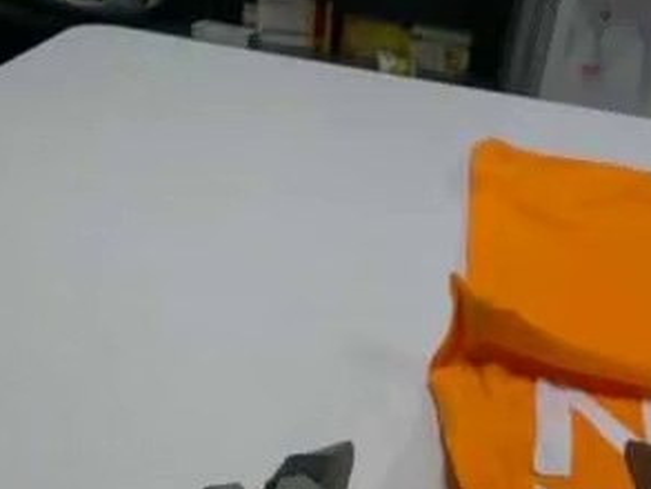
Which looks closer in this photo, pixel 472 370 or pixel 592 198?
pixel 472 370

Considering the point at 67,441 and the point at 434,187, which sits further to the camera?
the point at 434,187

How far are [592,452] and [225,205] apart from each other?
0.744 feet

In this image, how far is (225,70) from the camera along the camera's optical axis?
0.587 metres

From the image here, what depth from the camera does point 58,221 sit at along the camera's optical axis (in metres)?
0.370

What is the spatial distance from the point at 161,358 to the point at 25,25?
165.1 centimetres

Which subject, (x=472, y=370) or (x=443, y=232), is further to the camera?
(x=443, y=232)

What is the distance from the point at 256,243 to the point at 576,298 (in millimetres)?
157

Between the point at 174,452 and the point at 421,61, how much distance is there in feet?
5.337

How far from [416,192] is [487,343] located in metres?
0.158

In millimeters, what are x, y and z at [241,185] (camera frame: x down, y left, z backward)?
(-32, 44, -418)

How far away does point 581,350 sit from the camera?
0.285m

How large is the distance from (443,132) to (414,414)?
0.295 m

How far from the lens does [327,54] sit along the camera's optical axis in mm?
1805

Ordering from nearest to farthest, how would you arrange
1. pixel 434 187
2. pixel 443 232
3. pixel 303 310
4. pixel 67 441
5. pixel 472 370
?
pixel 67 441
pixel 472 370
pixel 303 310
pixel 443 232
pixel 434 187

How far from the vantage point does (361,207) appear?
0.407 m

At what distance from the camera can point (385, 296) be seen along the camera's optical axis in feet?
1.096

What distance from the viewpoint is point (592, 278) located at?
0.358 m

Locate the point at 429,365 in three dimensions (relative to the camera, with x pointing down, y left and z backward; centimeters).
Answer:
(4.9, -4.2, -29.2)

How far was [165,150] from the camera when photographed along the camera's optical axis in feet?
1.476

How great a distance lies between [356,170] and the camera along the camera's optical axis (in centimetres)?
45.0

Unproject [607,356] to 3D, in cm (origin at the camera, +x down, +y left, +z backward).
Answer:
(4.6, -11.6, -28.6)

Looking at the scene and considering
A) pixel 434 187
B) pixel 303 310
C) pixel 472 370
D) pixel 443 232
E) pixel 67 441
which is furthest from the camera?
pixel 434 187
